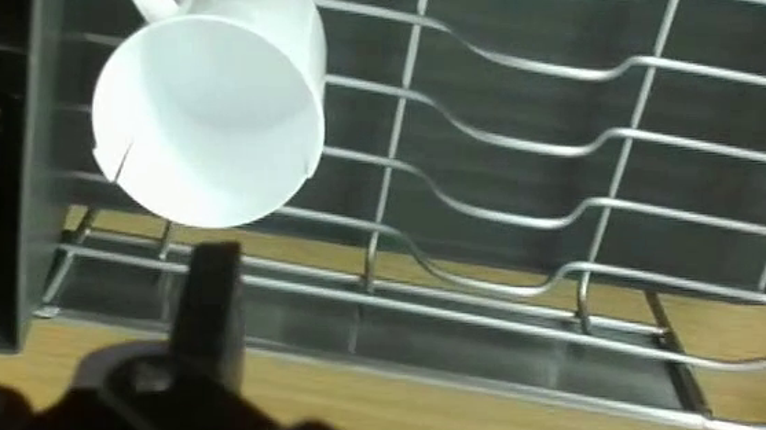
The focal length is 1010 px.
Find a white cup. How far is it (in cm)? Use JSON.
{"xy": [208, 128], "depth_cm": 32.4}
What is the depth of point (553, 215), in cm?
43.3
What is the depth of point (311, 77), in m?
0.310
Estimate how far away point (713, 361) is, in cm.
40.0
